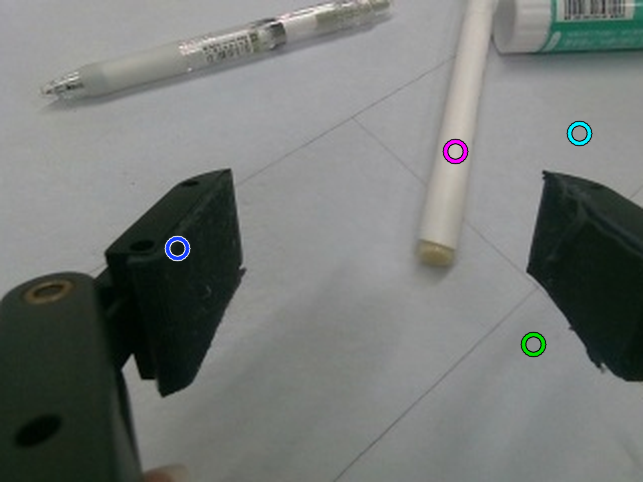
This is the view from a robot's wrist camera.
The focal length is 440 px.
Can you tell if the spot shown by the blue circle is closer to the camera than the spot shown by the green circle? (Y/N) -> Y
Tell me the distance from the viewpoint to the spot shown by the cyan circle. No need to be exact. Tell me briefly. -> The camera is 162 mm from the spot shown by the cyan circle.
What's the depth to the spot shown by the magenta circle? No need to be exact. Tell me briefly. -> Roughly 155 mm from the viewpoint.
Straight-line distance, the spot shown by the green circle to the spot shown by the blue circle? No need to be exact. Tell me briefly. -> Estimated: 103 mm.
